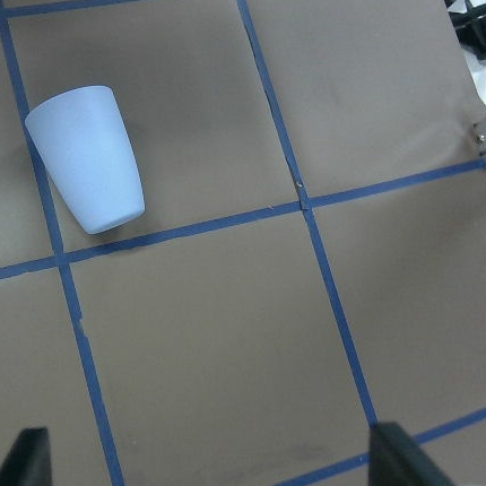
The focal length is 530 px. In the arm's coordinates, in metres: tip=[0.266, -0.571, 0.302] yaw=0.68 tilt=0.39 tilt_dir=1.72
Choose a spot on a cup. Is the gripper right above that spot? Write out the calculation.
Cup: pixel (78, 133)
Spot straight below the gripper: (115, 396)
Error right in the picture ≈ -0.038 m
Error up in the picture ≈ 0.201 m
Picture right, in the arm's axes = (cos(yaw), sin(yaw)) = (cos(0.68), sin(0.68)) = (0.778, 0.629)
Picture up, in the arm's axes = (-sin(yaw), cos(yaw)) = (-0.629, 0.778)
Move = error right × picture right + error up × picture up = -0.038 × (0.778, 0.629) + 0.201 × (-0.629, 0.778) = (-0.156, 0.132) m
New position = tip + move = (0.266, -0.571) + (-0.156, 0.132) = (0.110, -0.439) m
Length of the move = √((-0.156)² + 0.132²) = 0.204 m
Lined up (within 0.02 m)? 0.204 ≥ 0.02, so no
